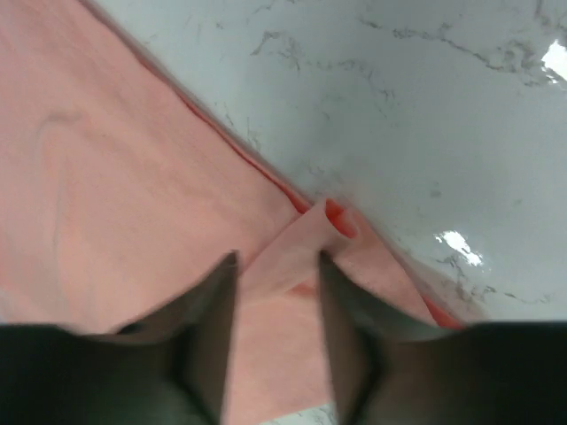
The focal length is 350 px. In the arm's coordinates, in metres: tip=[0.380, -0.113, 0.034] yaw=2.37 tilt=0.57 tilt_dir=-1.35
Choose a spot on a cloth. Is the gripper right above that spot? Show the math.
Cloth: pixel (127, 195)
Going straight down, the gripper lands at: (287, 249)
Offset right in the image ≈ -0.120 m
Offset up in the image ≈ -0.009 m, after correcting for the viewing angle (in raw pixels, the point is above the landing spot)
Image right, in the arm's axes = (cos(yaw), sin(yaw)) = (cos(2.37), sin(2.37)) = (-0.717, 0.697)
Image up, in the arm's axes = (-sin(yaw), cos(yaw)) = (-0.697, -0.717)
Move = offset right × image right + offset up × image up = -0.120 × (-0.717, 0.697) + (-0.009) × (-0.697, -0.717) = (0.092, -0.077) m
New position = tip + move = (0.380, -0.113) + (0.092, -0.077) = (0.472, -0.190) m
Length of the move = √(0.092² + (-0.077)²) = 0.120 m
Lined up (within 0.02 m)? 0.120 ≥ 0.02, so no
